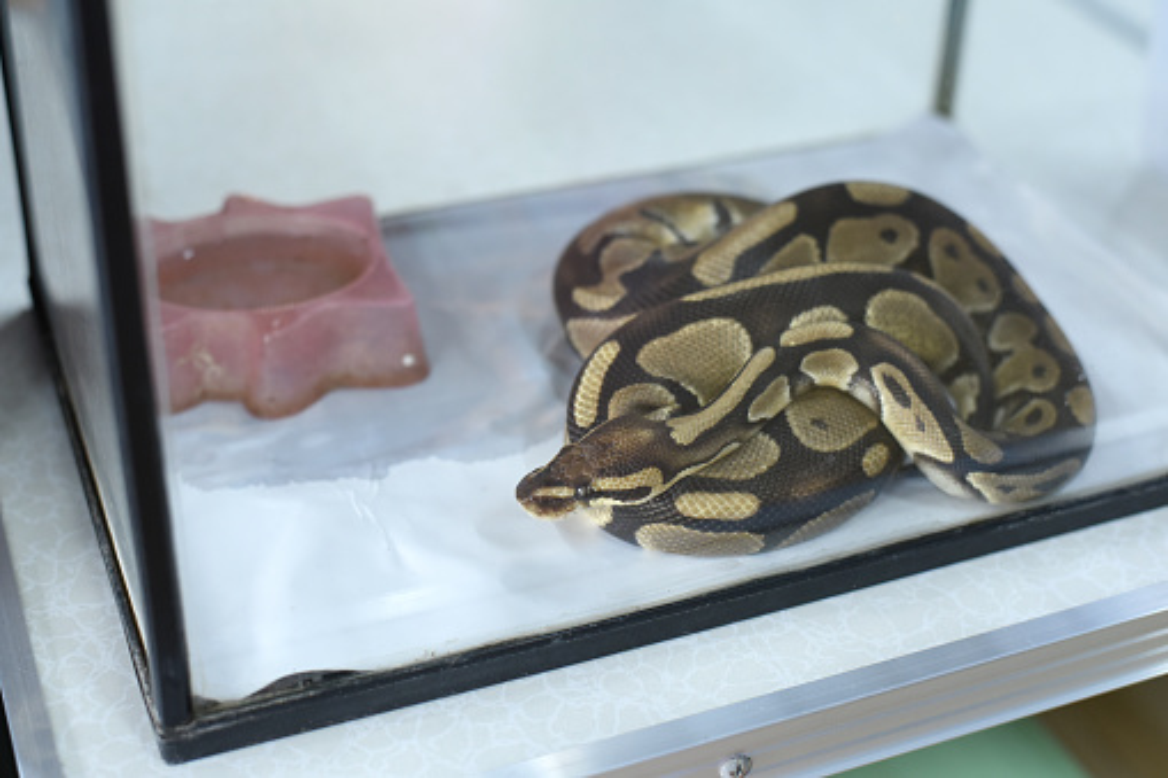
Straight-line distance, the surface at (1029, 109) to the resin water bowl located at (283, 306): 44.5 cm.
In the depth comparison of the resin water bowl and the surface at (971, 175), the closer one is the resin water bowl.
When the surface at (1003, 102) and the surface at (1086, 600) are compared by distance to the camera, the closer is the surface at (1086, 600).
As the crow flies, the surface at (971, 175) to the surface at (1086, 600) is 31.7 cm.
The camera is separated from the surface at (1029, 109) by 116.3 cm.
